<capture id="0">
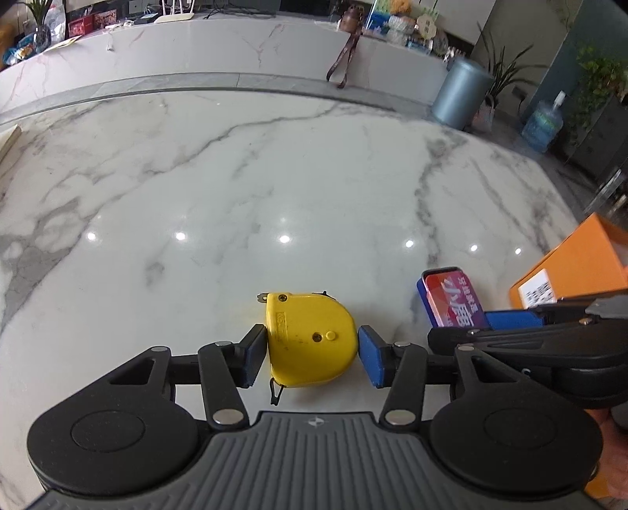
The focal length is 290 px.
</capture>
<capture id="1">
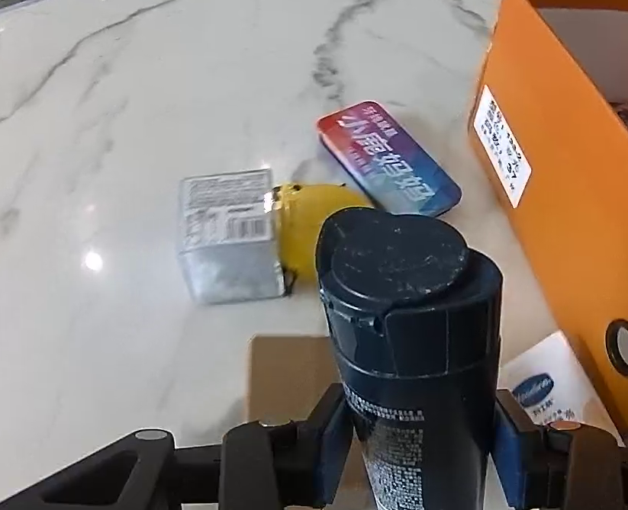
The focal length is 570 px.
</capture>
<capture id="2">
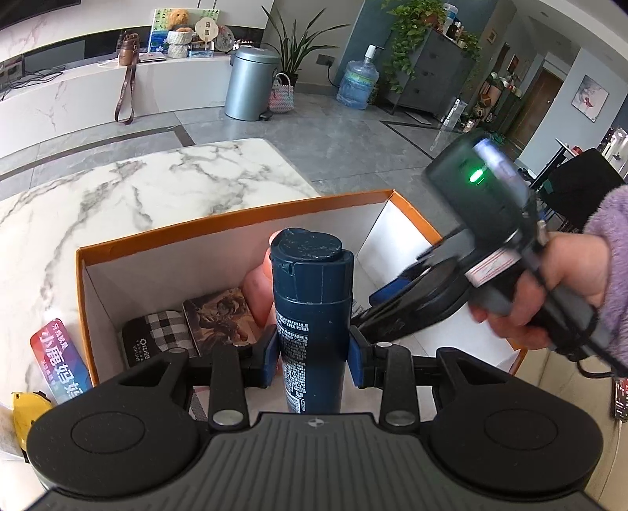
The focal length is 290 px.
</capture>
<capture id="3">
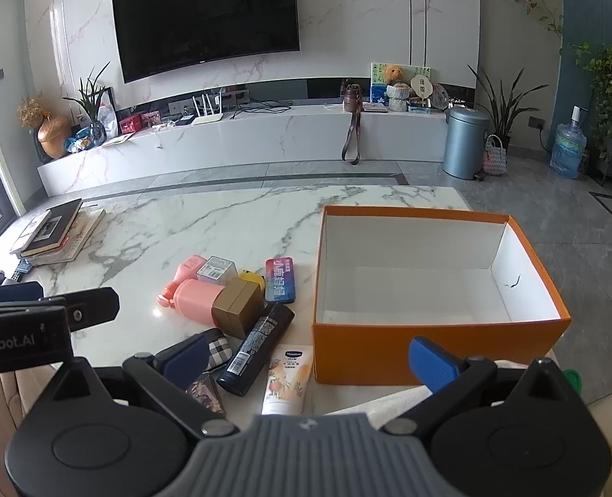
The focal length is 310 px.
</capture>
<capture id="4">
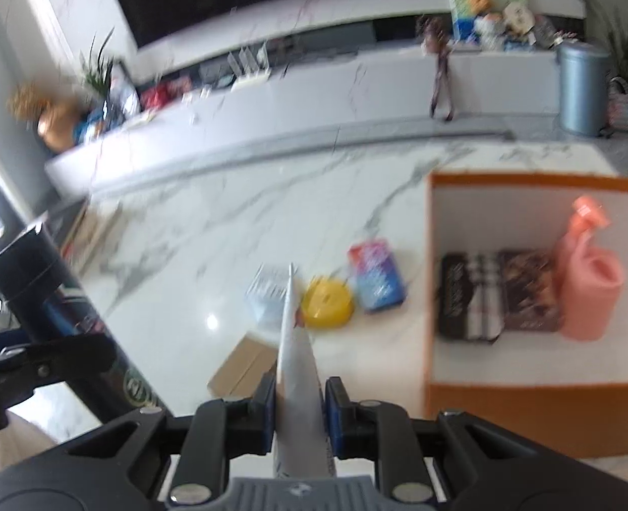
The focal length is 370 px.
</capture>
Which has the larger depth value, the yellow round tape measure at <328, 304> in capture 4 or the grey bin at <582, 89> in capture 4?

the grey bin

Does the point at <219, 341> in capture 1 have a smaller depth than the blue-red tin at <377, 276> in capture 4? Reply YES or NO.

YES

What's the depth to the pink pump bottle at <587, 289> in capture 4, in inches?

about 10.3 in

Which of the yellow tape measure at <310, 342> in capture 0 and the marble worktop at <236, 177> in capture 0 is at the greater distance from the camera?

the marble worktop

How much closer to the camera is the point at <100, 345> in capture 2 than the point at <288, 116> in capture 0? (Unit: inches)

7.1 in

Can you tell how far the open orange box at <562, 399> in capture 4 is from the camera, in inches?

about 6.7 in

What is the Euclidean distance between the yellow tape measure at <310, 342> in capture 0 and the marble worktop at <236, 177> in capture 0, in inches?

about 6.4 in

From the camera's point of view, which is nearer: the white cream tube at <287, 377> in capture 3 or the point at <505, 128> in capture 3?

the white cream tube at <287, 377> in capture 3

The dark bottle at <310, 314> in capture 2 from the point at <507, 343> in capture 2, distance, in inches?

about 8.6 in

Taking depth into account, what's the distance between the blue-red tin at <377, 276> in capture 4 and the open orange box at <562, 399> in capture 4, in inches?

about 9.2 in

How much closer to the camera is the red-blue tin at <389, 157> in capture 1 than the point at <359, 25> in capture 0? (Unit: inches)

31.2 in

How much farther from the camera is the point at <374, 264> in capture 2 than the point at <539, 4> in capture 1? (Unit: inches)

3.2 in

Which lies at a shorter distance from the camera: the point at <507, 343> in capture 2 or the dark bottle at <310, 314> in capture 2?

the dark bottle at <310, 314> in capture 2

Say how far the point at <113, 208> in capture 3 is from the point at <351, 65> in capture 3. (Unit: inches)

about 65.0 in

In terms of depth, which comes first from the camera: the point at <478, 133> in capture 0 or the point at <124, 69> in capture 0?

the point at <124, 69> in capture 0

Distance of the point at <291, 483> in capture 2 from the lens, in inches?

about 1.6 in

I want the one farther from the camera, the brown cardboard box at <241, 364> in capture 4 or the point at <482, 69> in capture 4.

the point at <482, 69> in capture 4

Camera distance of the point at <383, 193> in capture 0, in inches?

about 10.5 in

